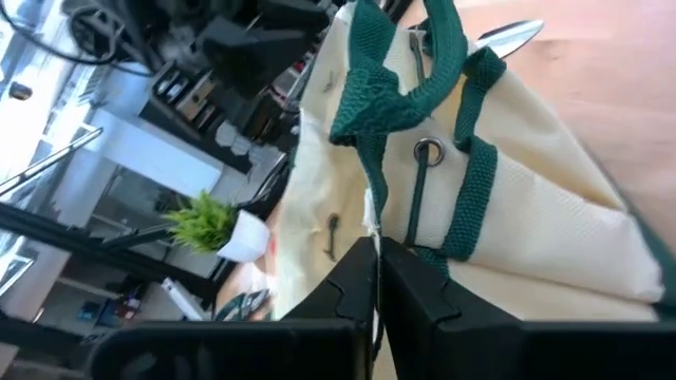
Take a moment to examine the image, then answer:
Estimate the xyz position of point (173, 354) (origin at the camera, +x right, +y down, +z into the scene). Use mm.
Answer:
(-17, 17, 35)

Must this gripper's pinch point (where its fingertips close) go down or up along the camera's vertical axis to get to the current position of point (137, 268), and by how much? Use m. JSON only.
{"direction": "down", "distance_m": 0.130}

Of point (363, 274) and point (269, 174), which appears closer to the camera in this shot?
point (363, 274)

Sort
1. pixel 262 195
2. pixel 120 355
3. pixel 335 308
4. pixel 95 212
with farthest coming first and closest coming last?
pixel 95 212 → pixel 262 195 → pixel 335 308 → pixel 120 355

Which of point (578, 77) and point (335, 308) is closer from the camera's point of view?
point (335, 308)

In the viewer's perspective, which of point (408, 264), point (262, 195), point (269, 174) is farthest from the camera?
point (269, 174)

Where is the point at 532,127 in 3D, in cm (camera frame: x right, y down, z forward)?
(9.3, -3.1, 16.3)

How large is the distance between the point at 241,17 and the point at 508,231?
25.4 centimetres

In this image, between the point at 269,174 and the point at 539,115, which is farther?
the point at 269,174

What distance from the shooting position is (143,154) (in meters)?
4.374

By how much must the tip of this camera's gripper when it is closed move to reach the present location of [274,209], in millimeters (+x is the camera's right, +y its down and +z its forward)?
(-139, 17, 563)

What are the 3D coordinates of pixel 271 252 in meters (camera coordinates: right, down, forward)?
(-0.114, 0.103, 0.573)

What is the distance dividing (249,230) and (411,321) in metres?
0.548

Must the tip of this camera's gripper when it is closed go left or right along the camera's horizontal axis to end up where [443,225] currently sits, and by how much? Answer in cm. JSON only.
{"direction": "right", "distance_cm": 2.9}

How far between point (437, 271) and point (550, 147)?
122mm

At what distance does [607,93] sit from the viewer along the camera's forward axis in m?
0.215

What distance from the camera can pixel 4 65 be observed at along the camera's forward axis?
126.61 inches

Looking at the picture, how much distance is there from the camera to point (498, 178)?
0.136 m

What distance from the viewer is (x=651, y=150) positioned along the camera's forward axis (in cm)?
18.0

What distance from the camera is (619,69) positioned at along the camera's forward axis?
216mm

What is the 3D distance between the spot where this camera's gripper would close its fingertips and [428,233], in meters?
0.029

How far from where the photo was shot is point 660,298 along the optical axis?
145 millimetres

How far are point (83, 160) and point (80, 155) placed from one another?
0.233ft

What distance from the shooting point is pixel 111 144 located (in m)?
4.250

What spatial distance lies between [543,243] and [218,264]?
711mm

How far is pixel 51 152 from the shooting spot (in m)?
3.846

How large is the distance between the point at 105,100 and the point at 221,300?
14.695 feet
